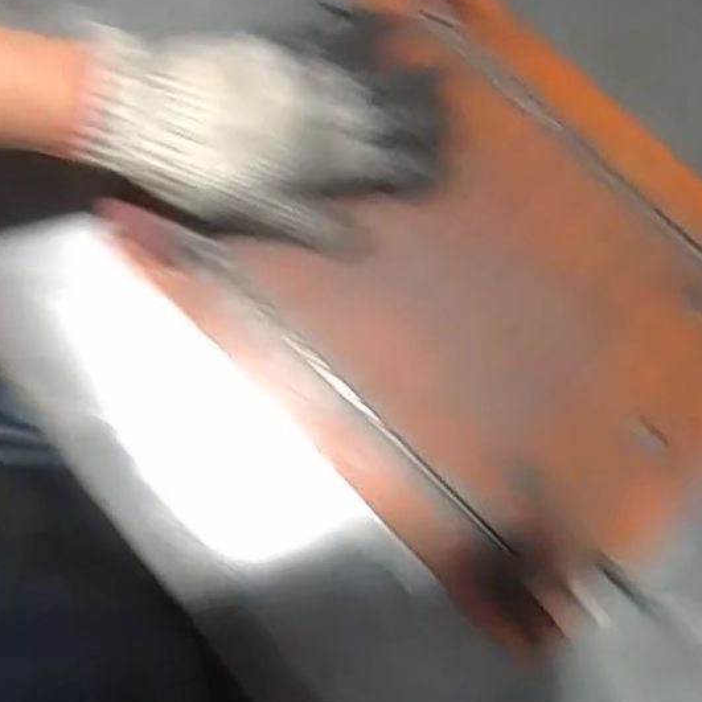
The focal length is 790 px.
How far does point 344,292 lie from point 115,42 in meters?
0.160

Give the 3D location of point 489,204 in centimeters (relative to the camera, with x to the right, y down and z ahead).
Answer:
(7.2, -7.7, 42.2)

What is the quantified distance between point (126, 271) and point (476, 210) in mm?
188

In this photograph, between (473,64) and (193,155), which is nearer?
(193,155)

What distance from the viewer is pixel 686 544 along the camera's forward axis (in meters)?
0.395

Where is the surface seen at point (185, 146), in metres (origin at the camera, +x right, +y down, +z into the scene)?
(-0.076, -0.094, 0.362)

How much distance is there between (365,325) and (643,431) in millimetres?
149

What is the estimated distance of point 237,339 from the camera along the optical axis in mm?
411

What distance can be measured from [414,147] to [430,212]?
0.112 ft

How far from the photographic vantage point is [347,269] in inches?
16.34

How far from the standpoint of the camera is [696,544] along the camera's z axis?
15.58 inches

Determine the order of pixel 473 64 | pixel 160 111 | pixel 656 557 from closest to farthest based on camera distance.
pixel 160 111, pixel 656 557, pixel 473 64

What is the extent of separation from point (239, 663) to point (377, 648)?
69 millimetres

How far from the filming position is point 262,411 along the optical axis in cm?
40.5

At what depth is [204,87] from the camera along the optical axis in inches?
14.13

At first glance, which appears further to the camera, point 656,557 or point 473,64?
point 473,64

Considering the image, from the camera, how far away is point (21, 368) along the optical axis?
0.411 metres

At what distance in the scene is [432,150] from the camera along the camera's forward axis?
0.418m

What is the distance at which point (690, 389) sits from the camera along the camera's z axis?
1.352 ft

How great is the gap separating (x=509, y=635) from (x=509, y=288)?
17.2cm

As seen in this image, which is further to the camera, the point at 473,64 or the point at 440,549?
the point at 473,64

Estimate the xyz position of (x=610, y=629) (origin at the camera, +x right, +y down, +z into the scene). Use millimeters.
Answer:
(126, 137, 390)

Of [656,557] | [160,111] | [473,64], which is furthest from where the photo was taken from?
[473,64]
